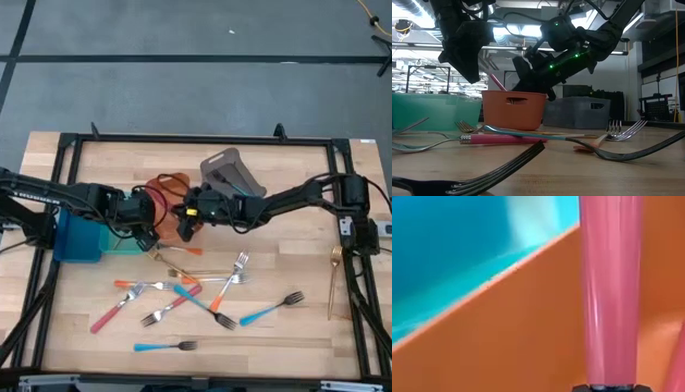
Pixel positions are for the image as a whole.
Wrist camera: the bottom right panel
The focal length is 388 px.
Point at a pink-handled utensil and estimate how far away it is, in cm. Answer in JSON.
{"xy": [609, 255], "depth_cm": 8.8}
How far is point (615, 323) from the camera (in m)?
0.093
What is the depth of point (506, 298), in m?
0.146
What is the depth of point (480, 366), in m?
0.152
